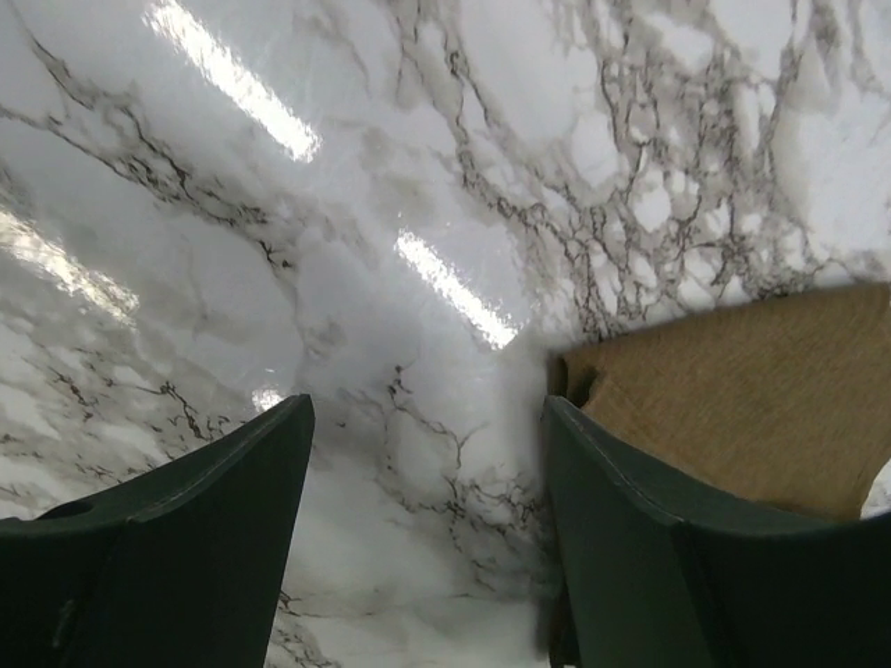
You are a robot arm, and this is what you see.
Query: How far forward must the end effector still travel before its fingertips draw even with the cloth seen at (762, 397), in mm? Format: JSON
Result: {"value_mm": 99}
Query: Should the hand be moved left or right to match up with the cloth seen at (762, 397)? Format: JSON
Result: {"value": "right"}
